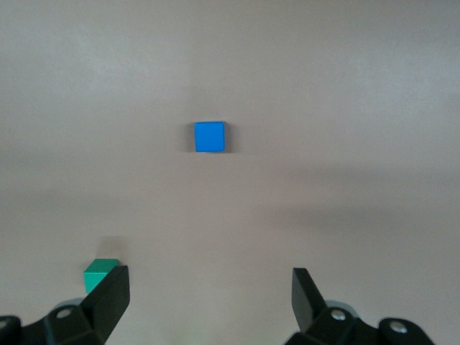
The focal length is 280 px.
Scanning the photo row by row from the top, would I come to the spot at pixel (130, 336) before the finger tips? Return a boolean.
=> False.
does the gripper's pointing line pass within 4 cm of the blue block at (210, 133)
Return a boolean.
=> False
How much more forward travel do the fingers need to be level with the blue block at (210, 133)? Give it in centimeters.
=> Something like 32.1 cm.
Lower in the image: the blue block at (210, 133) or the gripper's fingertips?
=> In the image, the gripper's fingertips appear lower than the blue block at (210, 133).
